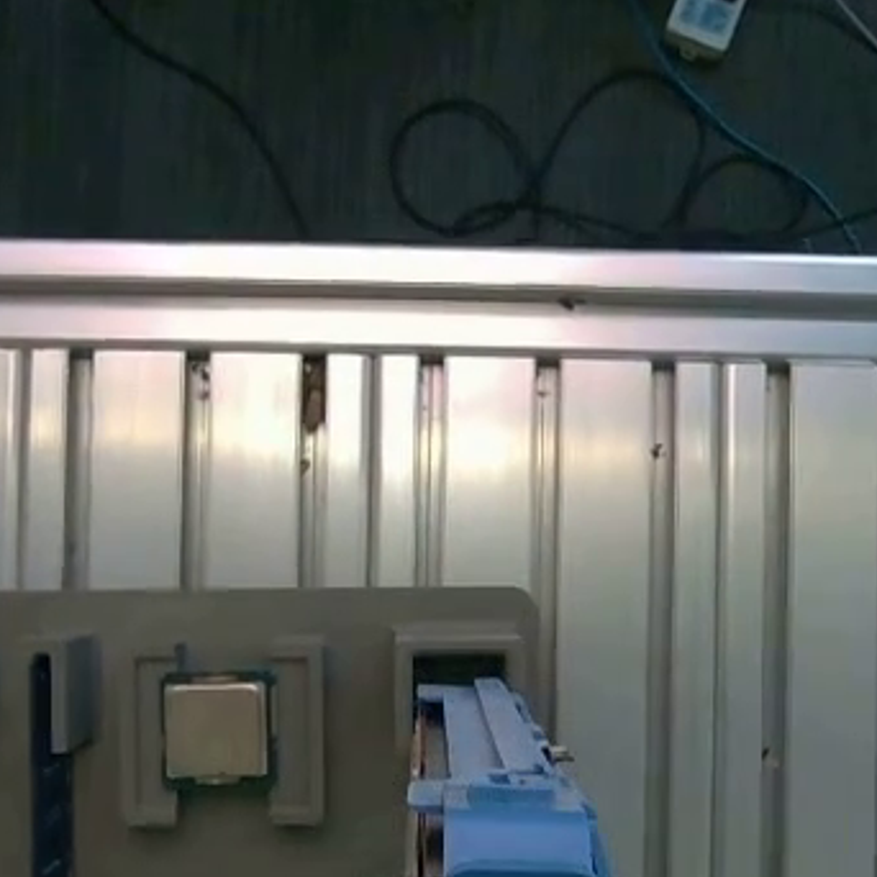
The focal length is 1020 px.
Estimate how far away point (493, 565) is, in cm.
34.7
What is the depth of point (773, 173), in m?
1.208
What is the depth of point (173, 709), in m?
0.323
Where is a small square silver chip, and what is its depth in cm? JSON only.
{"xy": [214, 716], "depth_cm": 32.3}
